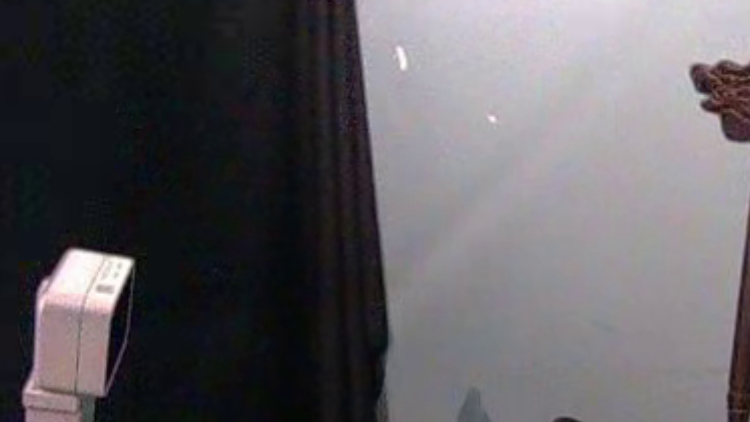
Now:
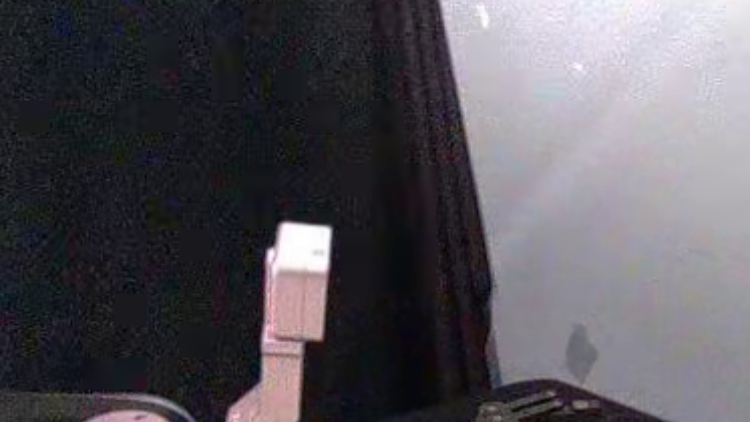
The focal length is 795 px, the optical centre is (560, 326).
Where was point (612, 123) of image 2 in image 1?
[521, 180]
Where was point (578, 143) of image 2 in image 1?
[486, 198]
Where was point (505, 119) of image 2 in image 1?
[415, 166]
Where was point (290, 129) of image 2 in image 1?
[179, 154]
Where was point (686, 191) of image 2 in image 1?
[592, 258]
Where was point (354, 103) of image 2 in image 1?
[255, 134]
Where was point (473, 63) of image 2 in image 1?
[387, 105]
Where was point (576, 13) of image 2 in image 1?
[494, 63]
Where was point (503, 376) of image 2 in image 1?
out of view
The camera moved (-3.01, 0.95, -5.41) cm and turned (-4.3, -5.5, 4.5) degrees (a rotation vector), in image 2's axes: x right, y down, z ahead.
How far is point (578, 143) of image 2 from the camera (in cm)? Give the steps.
Match in image 1: (486, 198)
Lens distortion: small
With the camera's turn undone = (486, 198) rotated by (4.3, 5.5, -4.5) degrees = (550, 140)
Disparity in x = 550 - 578 = -28 px
Pixels from centre = 550 - 560 = -10 px
Depth = (focal length × move right - pixels from centre × move ahead) / disparity = (795 × (-3.01) - (-10) × (-5.41)) / (-28) = (-2392.95 - 54.1) / (-28) = -2447.05 / (-28) = 87.4 cm
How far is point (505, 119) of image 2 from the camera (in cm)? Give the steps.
Match in image 1: (415, 166)
Lens distortion: small
With the camera's turn undone = (415, 166) rotated by (4.3, 5.5, -4.5) degrees = (476, 115)
Disparity in x = 476 - 505 = -29 px
Pixels from centre = 476 - 560 = -84 px
Depth = (focal length × move right - pixels from centre × move ahead) / disparity = (795 × (-3.01) - (-84) × (-5.41)) / (-29) = (-2392.95 - 454.44) / (-29) = -2847.39 / (-29) = 98.2 cm
